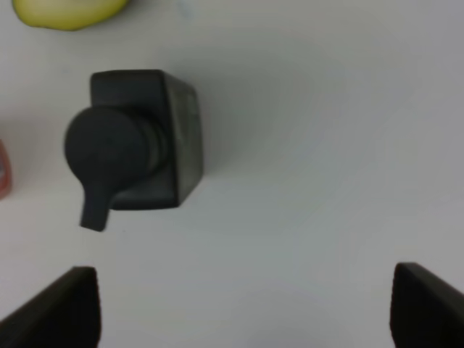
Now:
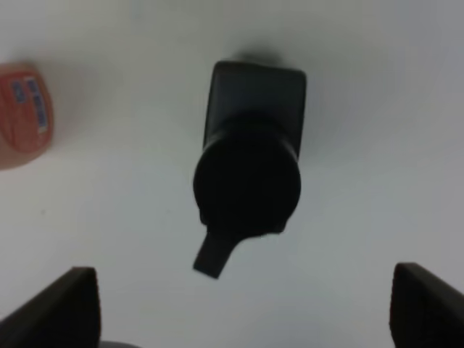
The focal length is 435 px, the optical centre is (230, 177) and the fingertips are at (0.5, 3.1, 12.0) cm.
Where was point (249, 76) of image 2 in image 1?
[117, 80]
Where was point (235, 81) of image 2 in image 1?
[108, 86]
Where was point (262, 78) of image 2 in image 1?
[127, 80]
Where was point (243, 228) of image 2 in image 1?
[107, 178]
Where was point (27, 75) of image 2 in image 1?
out of view
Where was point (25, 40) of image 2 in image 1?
out of view
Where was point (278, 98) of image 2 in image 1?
[142, 93]
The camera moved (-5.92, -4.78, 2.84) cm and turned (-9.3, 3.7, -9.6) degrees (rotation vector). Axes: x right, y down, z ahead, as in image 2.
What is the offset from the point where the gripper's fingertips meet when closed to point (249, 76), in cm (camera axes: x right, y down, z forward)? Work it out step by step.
Same point in image 1: (117, 80)
Lens distortion: small
With the camera's turn undone = (117, 80) rotated by (9.3, -3.7, 9.6) degrees = (105, -22)
Disparity in x = 105 − 249 = -144 px
Pixels from centre = 105 − 230 = -125 px
Depth = (focal length × move right − pixels from centre × move ahead) ÷ disparity = (435 × (-5.92) − (-125) × 2.84) ÷ (-144) = (-2575.2 − (-355)) ÷ (-144) = -2220.2 ÷ (-144) = 15.4 cm
Right of the camera = (x − centre x) × depth ÷ focal length = (249 − 230) × 15.4 ÷ 435 = 0.7 cm
Down from the camera = (y − centre y) × depth ÷ focal length = (76 − 177) × 15.4 ÷ 435 = -3.6 cm
Offset = (right, down, depth) − fingertips = (0.7, -3.6, 15.4) − (0.5, 3.1, 12.0) = (0.2, -6.7, 3.4) cm
Between the fingers? no
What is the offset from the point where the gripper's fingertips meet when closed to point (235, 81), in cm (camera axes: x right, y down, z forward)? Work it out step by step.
Same point in image 1: (108, 86)
Lens distortion: small
With the camera's turn undone = (108, 86) rotated by (9.3, -3.7, 9.6) degrees = (94, -17)
Disparity in x = 94 − 235 = -141 px
Pixels from centre = 94 − 230 = -136 px
Depth = (focal length × move right − pixels from centre × move ahead) ÷ disparity = (435 × (-5.92) − (-136) × 2.84) ÷ (-141) = (-2575.2 − (-386.24)) ÷ (-141) = -2188.96 ÷ (-141) = 15.5 cm
Right of the camera = (x − centre x) × depth ÷ focal length = (235 − 230) × 15.5 ÷ 435 = 0.2 cm
Down from the camera = (y − centre y) × depth ÷ focal length = (81 − 177) × 15.5 ÷ 435 = -3.4 cm
Offset = (right, down, depth) − fingertips = (0.2, -3.4, 15.5) − (0.5, 3.1, 12.0) = (-0.3, -6.5, 3.5) cm
Between the fingers? no
